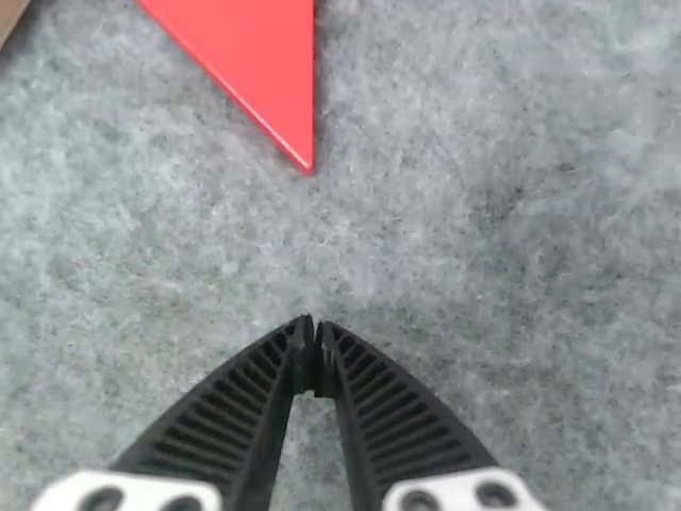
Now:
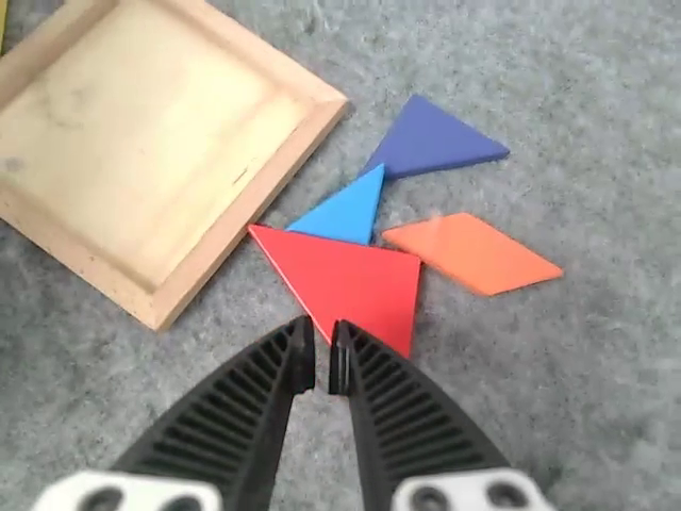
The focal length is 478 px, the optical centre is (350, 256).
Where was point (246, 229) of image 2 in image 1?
out of view
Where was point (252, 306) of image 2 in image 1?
[98, 40]
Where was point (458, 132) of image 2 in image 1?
out of view
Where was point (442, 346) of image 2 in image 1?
[364, 63]
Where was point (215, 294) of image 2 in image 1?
[43, 28]
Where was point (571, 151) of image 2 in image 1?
out of view
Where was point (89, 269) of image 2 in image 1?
out of view
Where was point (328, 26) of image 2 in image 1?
out of view
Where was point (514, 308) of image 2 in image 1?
[454, 3]
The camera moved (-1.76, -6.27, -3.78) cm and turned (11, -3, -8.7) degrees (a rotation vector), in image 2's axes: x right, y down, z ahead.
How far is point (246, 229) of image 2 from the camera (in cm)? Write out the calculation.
In image 1: out of view, so can't triangulate
Estimated depth ≈ 19.1 cm
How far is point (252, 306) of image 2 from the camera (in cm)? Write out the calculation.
In image 1: (98, 40)
Lens distortion: small
With the camera's turn undone = (98, 40) rotated by (-11, 3, 8.7) degrees = (170, 116)
Disparity in y = 116 - 306 = -190 px
Pixels from centre = 116 - 256 = -140 px
Depth = (focal length × move down - pixels from centre × move ahead) / disparity = (478 × (-6.27) - (-140) × (-3.78)) / (-190) = (-2997.06 - 529.2) / (-190) = -3526.26 / (-190) = 18.6 cm
